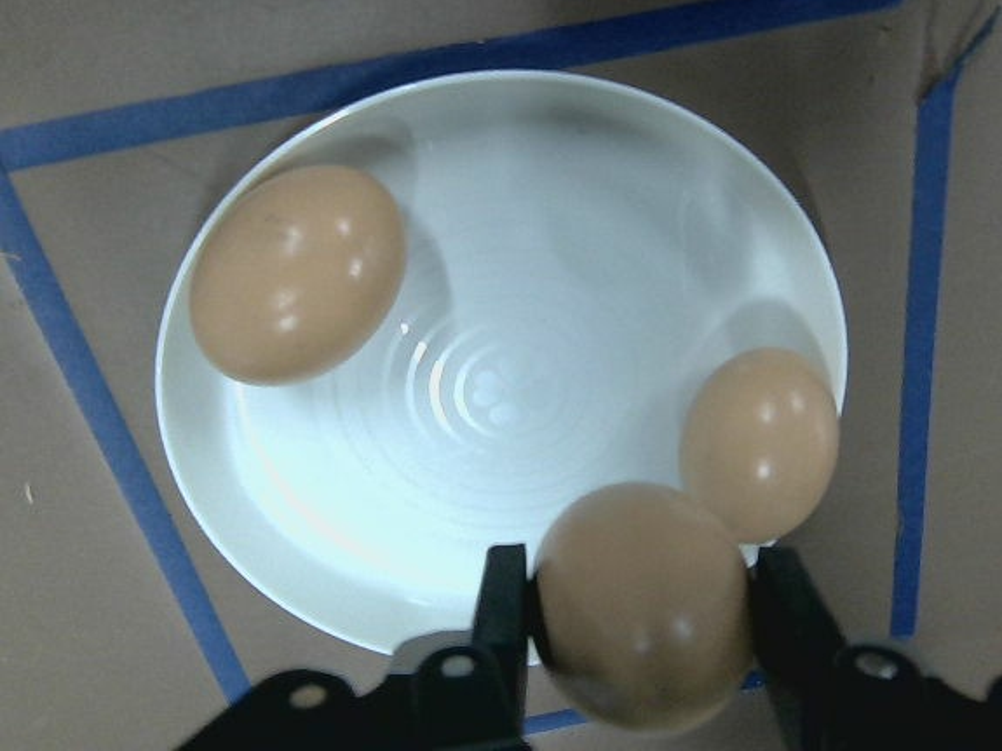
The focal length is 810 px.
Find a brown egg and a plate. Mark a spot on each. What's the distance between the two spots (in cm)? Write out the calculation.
Brown egg: at (642, 602), depth ≈ 12.6 cm
Plate: at (525, 229), depth ≈ 20.9 cm
Gap in the image plane ≈ 7.3 cm
Depth gap = 20.9 - 12.6 = 8.3 cm
Distance = sqrt(gap in the image plane^2 + depth gap^2) = sqrt(7.3^2 + 8.3^2) = 11.1 cm
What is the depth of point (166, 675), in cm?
27.0
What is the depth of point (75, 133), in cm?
19.1
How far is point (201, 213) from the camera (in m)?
0.20
